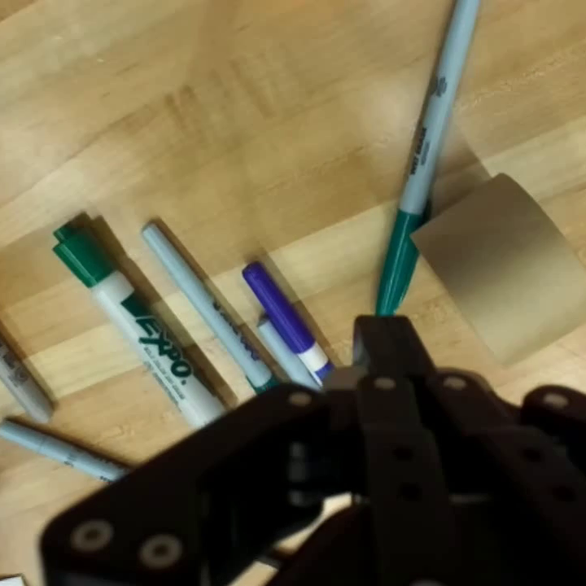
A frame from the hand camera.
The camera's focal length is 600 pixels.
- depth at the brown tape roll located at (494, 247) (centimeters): 20.7
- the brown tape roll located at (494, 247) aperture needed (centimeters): 4.2
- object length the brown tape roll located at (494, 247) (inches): 2.4
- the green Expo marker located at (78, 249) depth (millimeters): 258
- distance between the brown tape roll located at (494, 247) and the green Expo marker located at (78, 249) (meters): 0.169
